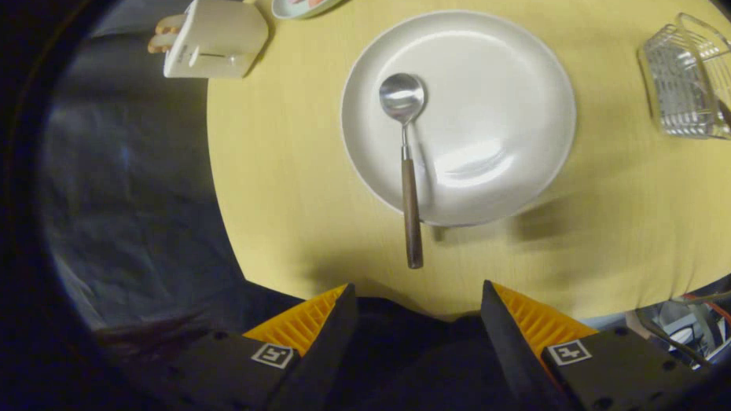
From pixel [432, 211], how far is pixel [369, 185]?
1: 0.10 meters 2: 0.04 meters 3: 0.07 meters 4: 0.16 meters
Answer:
3: 0.07 meters
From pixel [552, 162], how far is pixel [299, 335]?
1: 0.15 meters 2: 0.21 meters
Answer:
2: 0.21 meters
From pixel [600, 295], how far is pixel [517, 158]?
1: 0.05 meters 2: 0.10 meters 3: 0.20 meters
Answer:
3: 0.20 meters
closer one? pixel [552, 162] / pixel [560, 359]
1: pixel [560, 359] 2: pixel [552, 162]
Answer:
1: pixel [560, 359]
